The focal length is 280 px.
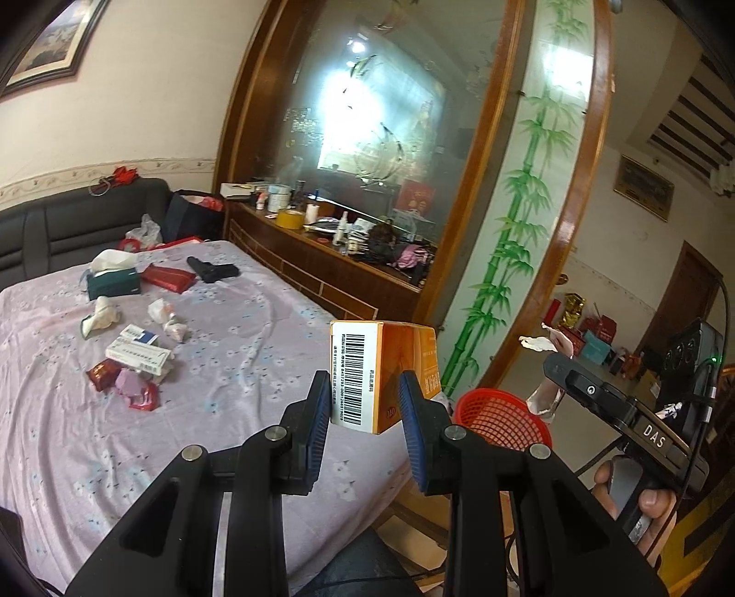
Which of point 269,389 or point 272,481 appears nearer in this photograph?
point 272,481

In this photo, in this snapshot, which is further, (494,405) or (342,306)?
(342,306)

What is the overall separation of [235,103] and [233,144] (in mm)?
314

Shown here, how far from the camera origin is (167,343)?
43.7cm

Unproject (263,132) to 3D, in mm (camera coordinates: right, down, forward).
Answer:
(-560, -948, 1263)

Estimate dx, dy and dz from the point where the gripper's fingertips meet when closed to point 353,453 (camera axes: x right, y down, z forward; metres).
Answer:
(-0.016, 0.176, 0.233)

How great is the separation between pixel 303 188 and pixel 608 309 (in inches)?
164.81

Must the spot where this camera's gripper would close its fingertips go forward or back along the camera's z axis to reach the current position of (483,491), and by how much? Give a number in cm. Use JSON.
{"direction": "back", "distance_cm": 7.4}

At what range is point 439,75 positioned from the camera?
67.0cm

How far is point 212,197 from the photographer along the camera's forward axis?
139.4 cm

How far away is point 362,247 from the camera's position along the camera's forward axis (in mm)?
807

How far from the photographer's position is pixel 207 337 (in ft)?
1.60

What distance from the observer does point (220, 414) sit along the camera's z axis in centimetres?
35.5

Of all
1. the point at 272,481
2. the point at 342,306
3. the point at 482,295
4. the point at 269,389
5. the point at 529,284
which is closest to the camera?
the point at 272,481

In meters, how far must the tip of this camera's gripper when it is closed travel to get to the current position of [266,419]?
0.32

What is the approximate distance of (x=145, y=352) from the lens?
349 millimetres

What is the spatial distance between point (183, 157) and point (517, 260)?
1964mm

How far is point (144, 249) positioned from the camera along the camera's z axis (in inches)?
42.24

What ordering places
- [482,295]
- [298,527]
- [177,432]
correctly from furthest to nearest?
[482,295] → [177,432] → [298,527]

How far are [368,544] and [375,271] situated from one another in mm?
678

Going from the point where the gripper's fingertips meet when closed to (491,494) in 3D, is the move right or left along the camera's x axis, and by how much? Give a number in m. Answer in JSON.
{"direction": "right", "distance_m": 0.032}

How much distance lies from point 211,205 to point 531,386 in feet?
8.83

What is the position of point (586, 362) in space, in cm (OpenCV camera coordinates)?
(281.9, 71.4, 273.6)

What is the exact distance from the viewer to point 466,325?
840 millimetres

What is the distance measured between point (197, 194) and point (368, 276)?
4.173 ft

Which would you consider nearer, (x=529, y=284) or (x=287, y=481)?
(x=287, y=481)

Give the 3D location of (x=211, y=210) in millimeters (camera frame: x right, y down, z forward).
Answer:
(-838, -520, 1305)
